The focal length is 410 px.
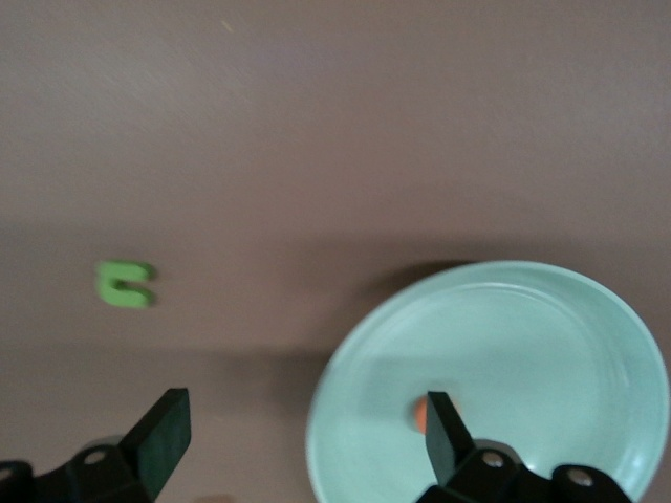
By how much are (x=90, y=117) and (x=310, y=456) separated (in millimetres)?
206

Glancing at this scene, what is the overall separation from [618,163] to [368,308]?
6.17 inches

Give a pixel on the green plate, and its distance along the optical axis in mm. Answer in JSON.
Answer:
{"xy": [587, 303], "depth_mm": 215}

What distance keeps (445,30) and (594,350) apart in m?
0.19

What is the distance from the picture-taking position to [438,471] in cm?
12.8

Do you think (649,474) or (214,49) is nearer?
(214,49)

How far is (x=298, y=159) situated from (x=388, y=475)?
0.19m

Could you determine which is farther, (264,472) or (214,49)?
(264,472)

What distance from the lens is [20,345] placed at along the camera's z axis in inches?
8.77

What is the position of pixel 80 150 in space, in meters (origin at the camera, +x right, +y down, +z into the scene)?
(-0.131, -0.052, 0.204)

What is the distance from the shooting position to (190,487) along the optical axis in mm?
246

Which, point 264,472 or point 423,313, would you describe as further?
point 264,472

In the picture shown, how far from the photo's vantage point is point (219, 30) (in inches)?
7.70

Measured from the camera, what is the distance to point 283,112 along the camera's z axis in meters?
0.20

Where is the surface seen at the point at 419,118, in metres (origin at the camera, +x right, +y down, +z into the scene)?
(0.042, -0.069, 0.208)

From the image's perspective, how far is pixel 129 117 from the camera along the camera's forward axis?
0.662 ft

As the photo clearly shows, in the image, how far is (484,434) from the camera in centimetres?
24.2

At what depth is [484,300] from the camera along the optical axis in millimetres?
222
